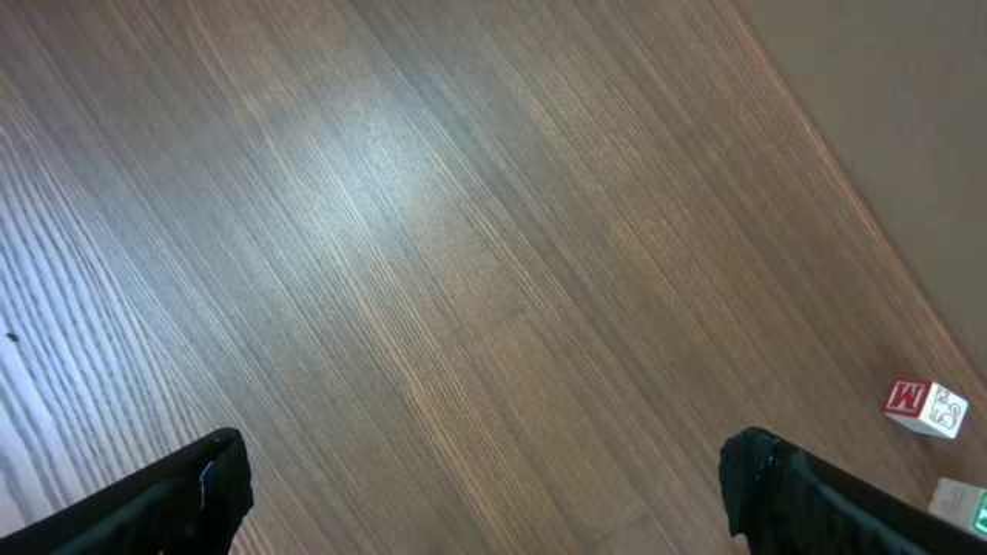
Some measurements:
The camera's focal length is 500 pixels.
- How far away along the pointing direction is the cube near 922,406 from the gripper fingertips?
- 0.203 m
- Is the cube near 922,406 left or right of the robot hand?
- right
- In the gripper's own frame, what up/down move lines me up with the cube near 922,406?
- down 0.161 m
